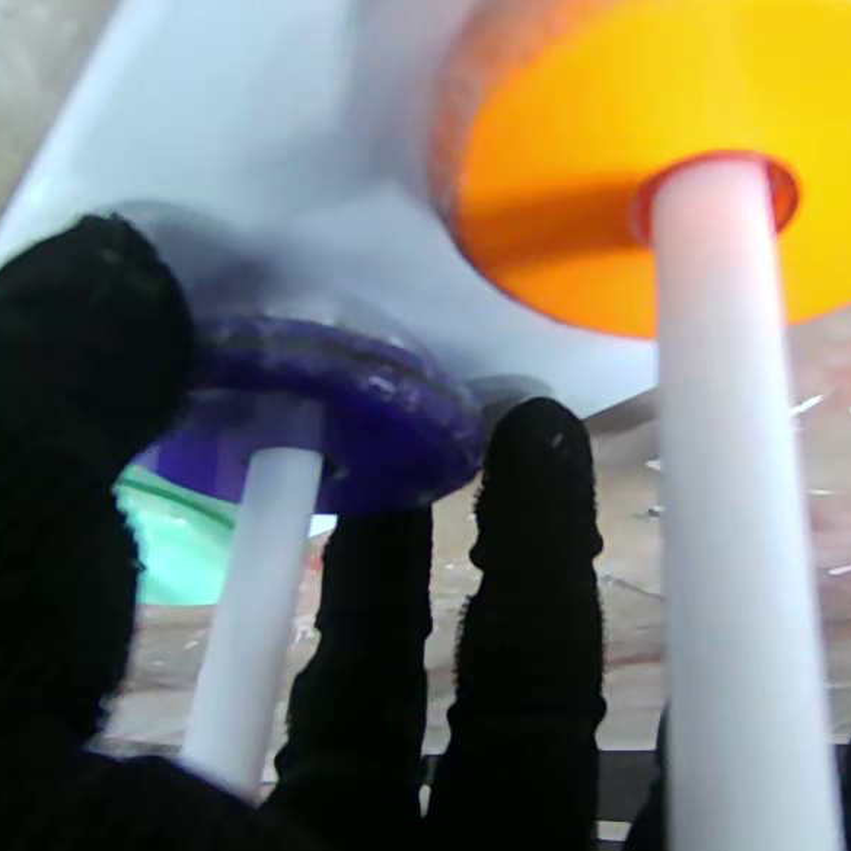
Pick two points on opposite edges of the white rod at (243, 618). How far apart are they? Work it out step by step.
Physical size ≈ 1.0 cm
Opposite edges: (216, 612), (290, 628)
Size in the image = √((290 - 216)² + (628 - 612)²) = 76 px
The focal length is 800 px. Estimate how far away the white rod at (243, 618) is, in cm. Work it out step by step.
Depth = focal length × physical size / size in the image = 800 × 1.0 / 76 = 10.5 cm
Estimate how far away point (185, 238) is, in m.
0.110
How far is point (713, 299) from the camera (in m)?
0.068
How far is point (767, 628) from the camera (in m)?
0.061
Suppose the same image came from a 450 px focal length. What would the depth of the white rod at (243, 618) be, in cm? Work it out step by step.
Depth = focal length × physical size / size in the image = 450 × 1.0 / 76 = 5.9 cm
